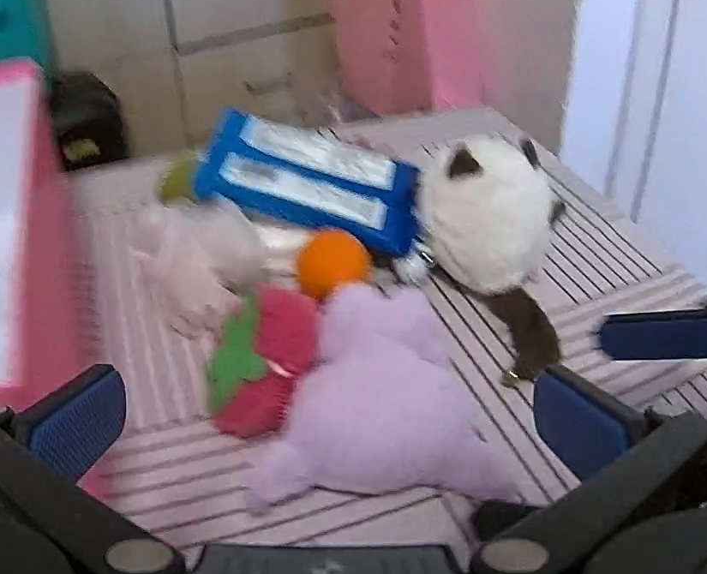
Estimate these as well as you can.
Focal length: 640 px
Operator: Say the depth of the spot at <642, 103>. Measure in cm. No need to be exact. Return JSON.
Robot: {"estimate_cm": 71}
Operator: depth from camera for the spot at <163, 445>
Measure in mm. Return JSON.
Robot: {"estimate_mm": 273}
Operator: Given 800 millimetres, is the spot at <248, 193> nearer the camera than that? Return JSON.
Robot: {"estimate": true}
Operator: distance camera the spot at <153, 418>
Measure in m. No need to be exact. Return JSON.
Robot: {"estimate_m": 0.28}
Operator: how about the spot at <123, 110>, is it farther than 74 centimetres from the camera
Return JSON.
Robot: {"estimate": true}
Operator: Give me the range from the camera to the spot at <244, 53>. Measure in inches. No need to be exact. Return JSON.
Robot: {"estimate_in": 45}
